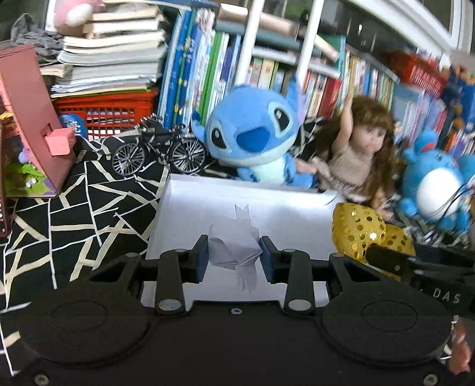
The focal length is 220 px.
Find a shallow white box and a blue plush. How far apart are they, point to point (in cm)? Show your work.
Shallow white box: at (296, 219), depth ≈ 34.6 cm
Blue plush: at (251, 130), depth ≈ 30.0 cm
Gap in the image plane ≈ 15.0 cm
Depth gap = 34.6 − 30.0 = 4.6 cm
Distance = √(gap in the image plane² + depth gap²) = √(15.0² + 4.6²) = 15.7 cm
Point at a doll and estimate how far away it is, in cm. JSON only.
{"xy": [353, 148], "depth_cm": 39.6}
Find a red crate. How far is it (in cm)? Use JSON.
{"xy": [106, 114], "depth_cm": 34.4}
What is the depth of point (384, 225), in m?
0.179
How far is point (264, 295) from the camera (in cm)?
22.8
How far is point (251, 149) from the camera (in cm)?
31.6
